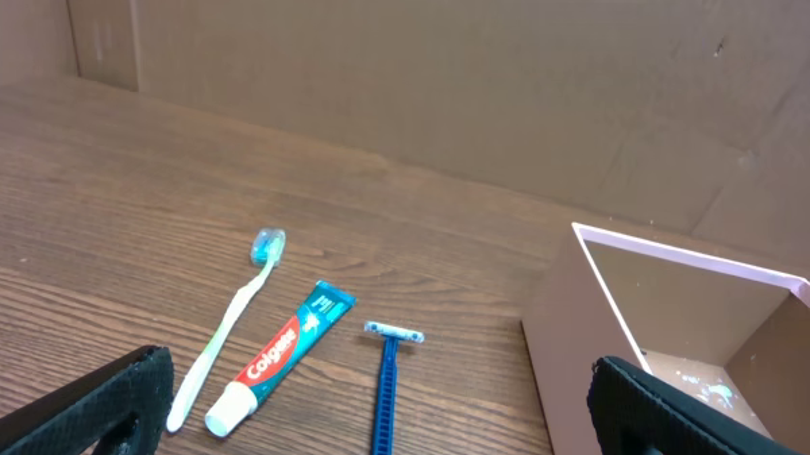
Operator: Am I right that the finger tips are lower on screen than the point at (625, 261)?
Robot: Yep.
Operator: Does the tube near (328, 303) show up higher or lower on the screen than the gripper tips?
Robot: Higher.
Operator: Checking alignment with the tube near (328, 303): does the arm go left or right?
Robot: Left.
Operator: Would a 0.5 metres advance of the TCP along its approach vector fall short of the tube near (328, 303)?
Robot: Nope.
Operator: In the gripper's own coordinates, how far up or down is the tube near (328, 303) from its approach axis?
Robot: 0.135 metres down.
